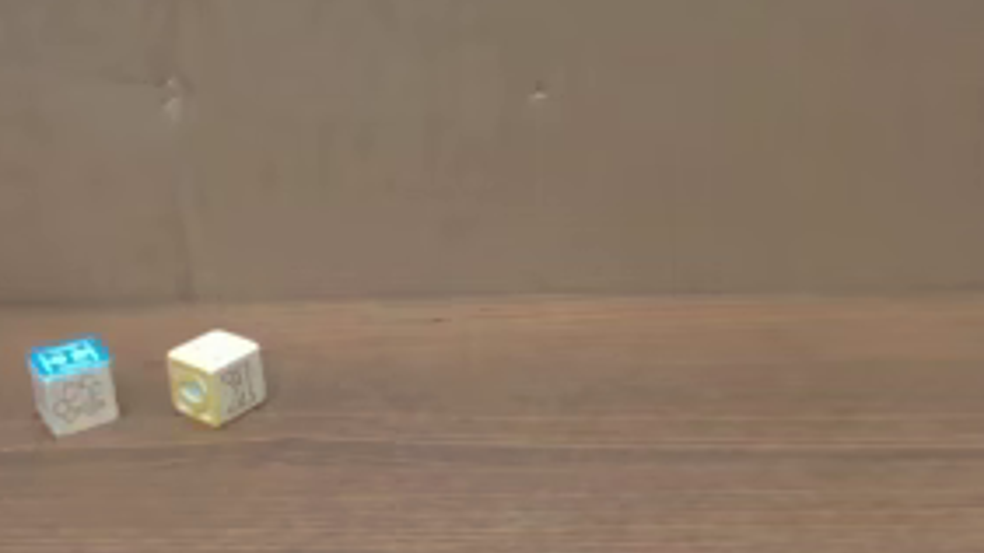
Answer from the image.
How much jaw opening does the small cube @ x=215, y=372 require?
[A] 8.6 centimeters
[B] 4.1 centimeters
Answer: B
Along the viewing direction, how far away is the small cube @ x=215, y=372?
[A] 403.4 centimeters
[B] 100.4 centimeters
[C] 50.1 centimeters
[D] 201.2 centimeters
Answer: C
